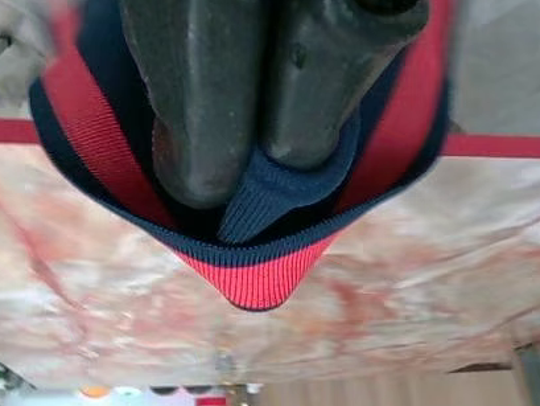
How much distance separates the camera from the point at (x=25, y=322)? Around 556 millimetres.
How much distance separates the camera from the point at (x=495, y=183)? Around 333 millimetres.
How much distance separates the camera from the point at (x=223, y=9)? Around 80 millimetres.
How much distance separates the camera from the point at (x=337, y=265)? Around 454 millimetres.
